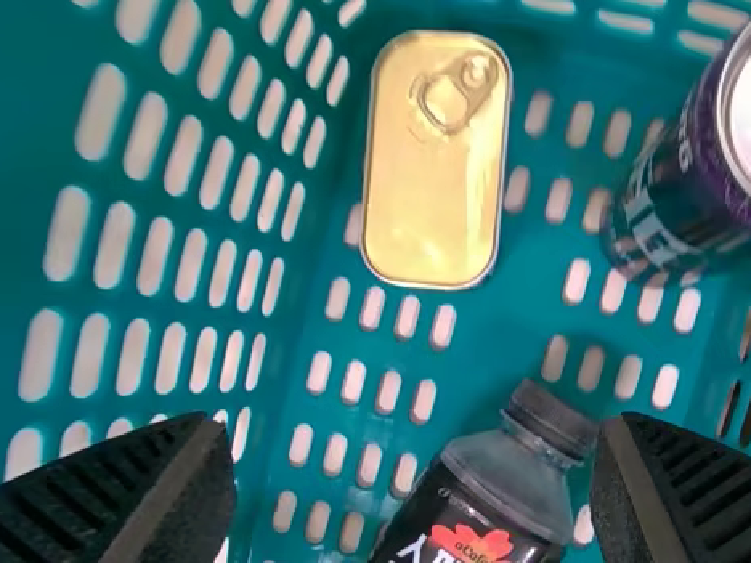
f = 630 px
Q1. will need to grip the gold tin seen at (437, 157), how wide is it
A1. about 5.6cm

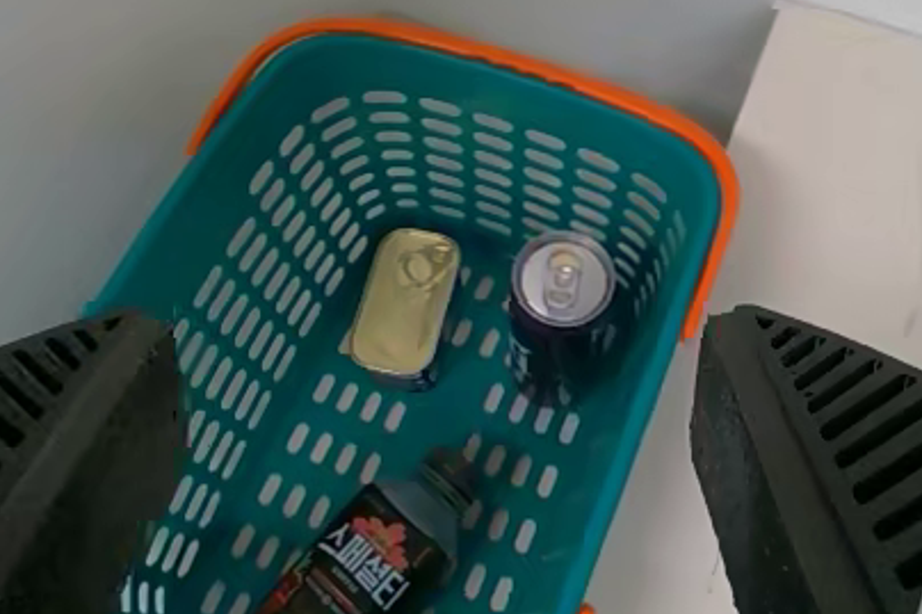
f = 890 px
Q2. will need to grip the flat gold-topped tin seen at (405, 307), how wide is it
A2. about 5.6cm

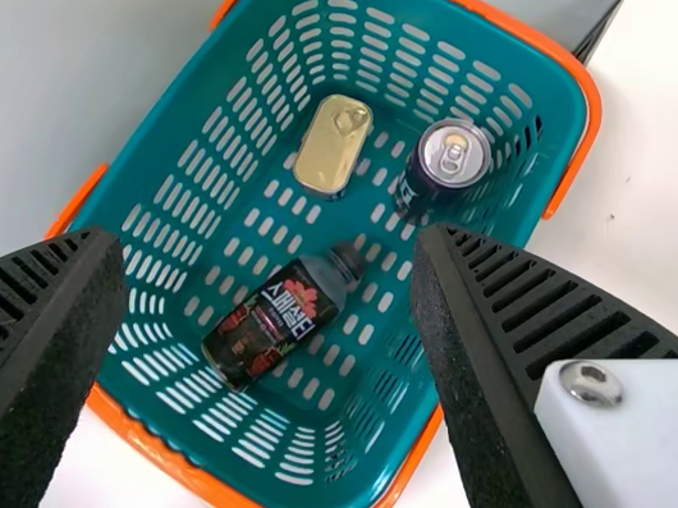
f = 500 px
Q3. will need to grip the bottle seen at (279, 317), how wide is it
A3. about 6.1cm

